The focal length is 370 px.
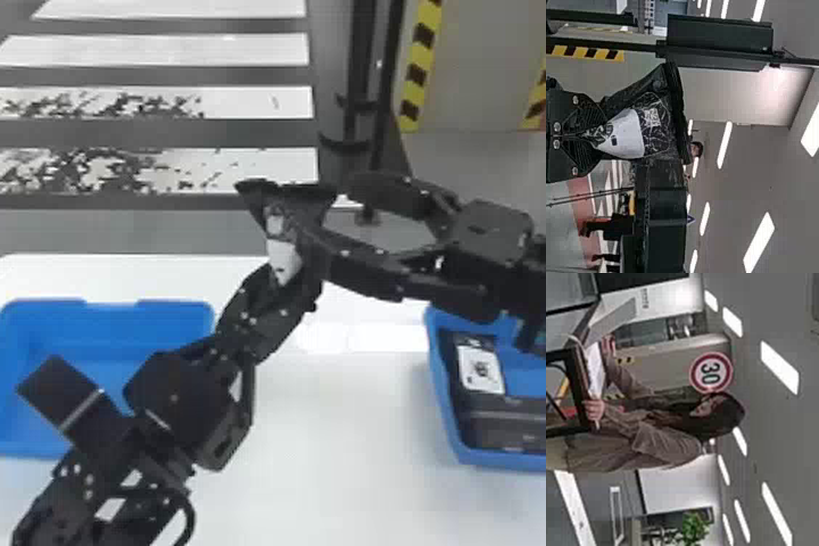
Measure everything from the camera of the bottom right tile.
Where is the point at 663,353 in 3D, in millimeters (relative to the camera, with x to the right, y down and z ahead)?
(-338, -924, 6079)

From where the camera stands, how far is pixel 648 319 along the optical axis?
8149 millimetres

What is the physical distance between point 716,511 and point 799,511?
5.135 m

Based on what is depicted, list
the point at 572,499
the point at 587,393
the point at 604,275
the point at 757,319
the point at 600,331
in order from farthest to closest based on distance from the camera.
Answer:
the point at 604,275 → the point at 757,319 → the point at 572,499 → the point at 600,331 → the point at 587,393

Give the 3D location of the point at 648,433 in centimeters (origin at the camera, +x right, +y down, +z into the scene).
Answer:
(-15.1, 10.5, 155.5)

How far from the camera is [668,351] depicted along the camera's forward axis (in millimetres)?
6098

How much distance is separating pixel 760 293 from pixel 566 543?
13.153 ft

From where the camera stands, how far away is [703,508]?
9.896 m

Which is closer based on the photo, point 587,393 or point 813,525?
point 587,393

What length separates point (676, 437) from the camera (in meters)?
1.710

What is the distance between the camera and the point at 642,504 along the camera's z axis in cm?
968.3

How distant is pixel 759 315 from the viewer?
210.53 inches

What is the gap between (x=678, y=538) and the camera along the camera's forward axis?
9.397 meters

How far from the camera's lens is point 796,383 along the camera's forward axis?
437.2cm

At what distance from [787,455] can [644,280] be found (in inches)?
190.41

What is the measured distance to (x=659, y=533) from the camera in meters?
9.323

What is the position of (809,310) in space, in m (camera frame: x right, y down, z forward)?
(1.232, -0.970, 3.872)

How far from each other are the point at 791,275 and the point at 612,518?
4.725 m

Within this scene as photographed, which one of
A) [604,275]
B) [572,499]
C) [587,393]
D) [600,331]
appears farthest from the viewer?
[604,275]

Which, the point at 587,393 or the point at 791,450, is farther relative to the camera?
the point at 791,450

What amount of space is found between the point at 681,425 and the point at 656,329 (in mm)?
6828

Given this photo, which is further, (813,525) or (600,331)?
(813,525)

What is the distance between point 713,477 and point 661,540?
2.149m
